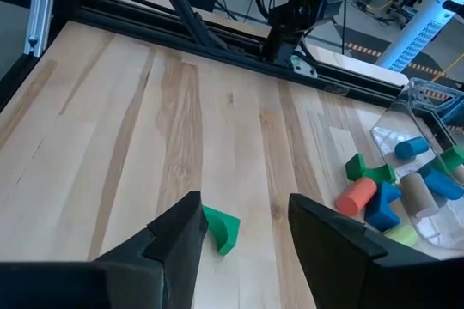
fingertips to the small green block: Left: 1.2 centimetres, then down: 10.8 centimetres, then forward: 13.9 centimetres
